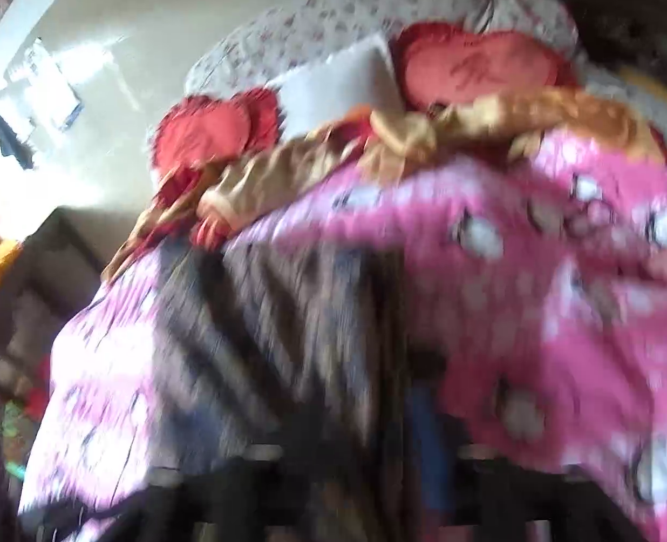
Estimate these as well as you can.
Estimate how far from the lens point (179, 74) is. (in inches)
39.7 in.
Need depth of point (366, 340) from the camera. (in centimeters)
16.8 cm.
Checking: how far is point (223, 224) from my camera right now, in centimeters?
37.7 cm.
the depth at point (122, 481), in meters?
0.239 m.
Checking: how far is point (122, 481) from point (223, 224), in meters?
0.310 m.
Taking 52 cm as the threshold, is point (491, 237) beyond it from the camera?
Nope.
